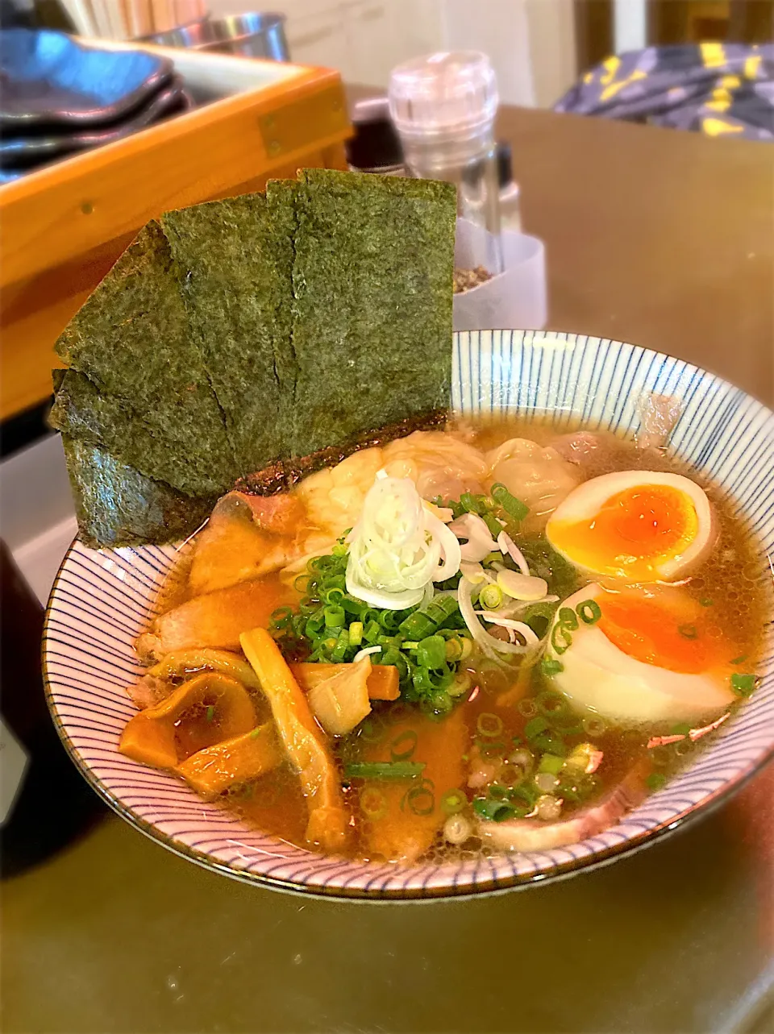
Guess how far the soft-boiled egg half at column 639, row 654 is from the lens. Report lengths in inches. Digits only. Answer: 15.1
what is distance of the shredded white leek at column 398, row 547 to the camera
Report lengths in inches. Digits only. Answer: 15.1
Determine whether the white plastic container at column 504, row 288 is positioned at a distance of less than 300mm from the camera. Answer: No.
